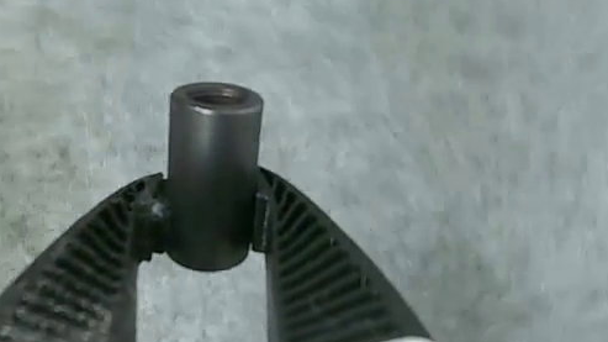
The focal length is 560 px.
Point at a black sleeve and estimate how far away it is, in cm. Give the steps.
Location: (215, 140)
Edges: (166, 174), (255, 179)
Size in the image = √((255 − 166)² + (179 − 174)²) = 89 px
Physical size ≈ 1.9 cm
Depth = focal length × physical size ÷ size in the image = 560 × 1.9 ÷ 89 = 12.0 cm
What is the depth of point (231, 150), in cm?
11.4
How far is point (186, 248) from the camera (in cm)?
12.1
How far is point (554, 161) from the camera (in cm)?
26.6
